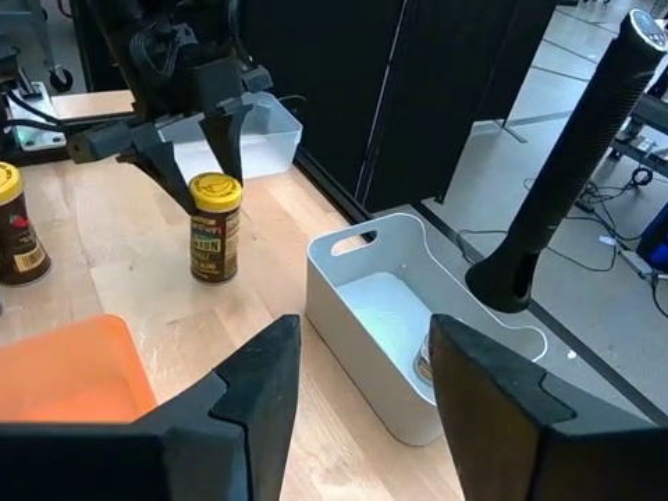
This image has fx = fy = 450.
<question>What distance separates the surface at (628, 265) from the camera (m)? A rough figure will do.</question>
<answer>2.1m.</answer>
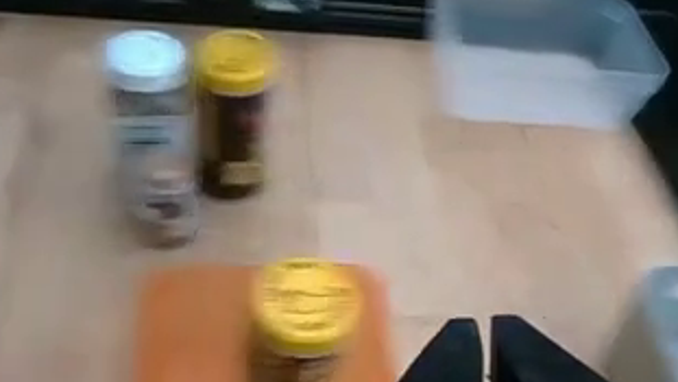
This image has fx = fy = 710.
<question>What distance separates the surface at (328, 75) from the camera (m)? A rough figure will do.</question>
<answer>0.6m.</answer>
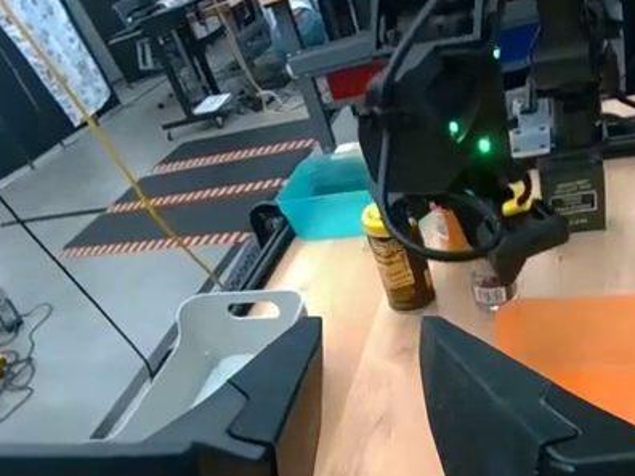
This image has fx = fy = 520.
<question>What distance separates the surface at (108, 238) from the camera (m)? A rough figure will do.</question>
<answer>3.2m.</answer>
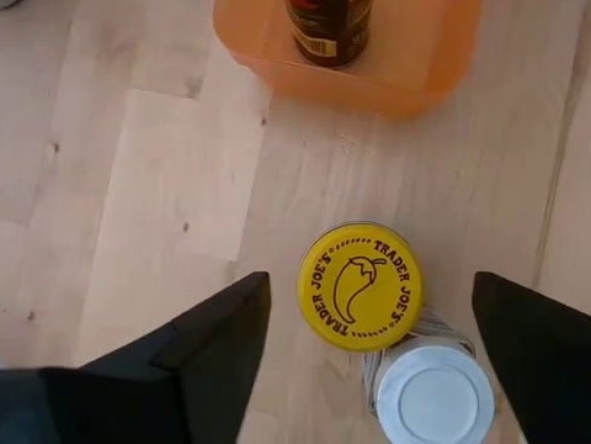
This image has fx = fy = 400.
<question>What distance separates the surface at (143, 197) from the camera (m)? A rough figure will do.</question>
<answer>0.3m.</answer>
